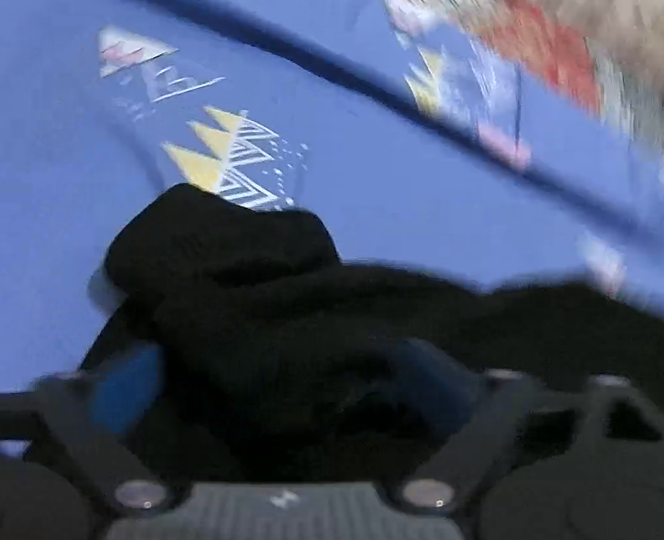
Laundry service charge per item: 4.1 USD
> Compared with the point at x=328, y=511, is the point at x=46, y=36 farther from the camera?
Yes
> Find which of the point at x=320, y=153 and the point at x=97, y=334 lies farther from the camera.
point at x=320, y=153
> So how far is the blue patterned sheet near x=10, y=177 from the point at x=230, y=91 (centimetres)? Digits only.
22.8
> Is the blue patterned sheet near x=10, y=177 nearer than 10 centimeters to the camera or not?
No
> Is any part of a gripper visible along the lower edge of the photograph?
Yes, parts of a gripper are visible along the lower edge.
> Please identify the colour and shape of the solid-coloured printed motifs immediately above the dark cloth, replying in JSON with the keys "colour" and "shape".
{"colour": "yellow", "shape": "triangle"}
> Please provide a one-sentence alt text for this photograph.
A crumpled black cloth lies on a blue printed fabric surface, with a dark gripper in the foreground.
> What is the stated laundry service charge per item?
4.1 USD
